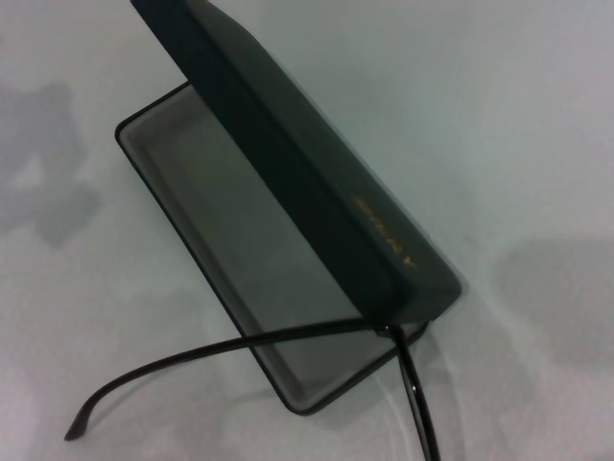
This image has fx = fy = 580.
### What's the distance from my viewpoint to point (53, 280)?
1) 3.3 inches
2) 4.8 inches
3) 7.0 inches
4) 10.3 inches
4

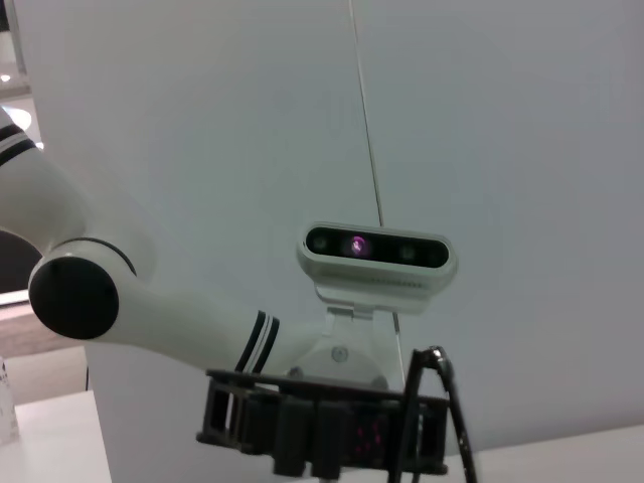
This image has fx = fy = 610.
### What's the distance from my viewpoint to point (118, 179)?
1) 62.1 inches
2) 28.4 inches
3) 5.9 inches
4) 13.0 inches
2

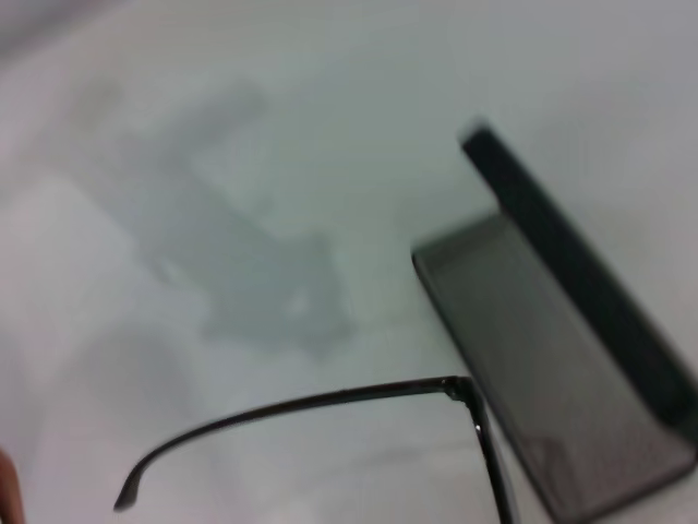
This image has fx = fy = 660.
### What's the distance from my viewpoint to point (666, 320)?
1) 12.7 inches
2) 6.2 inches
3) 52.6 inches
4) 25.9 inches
1

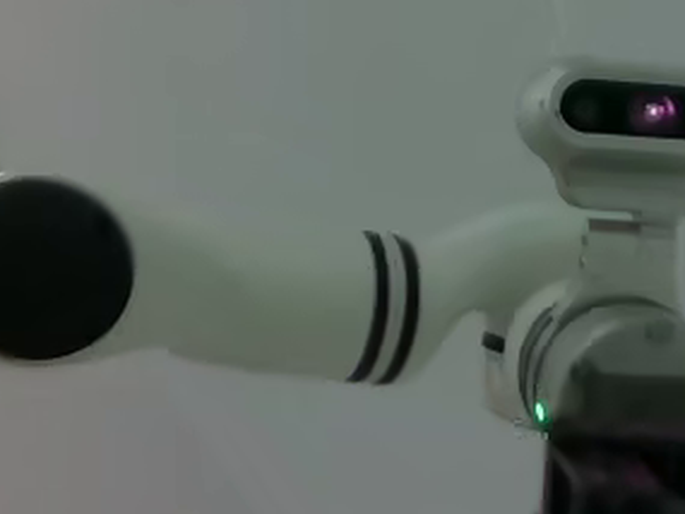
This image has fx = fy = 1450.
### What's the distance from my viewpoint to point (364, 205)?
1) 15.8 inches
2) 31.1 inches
2

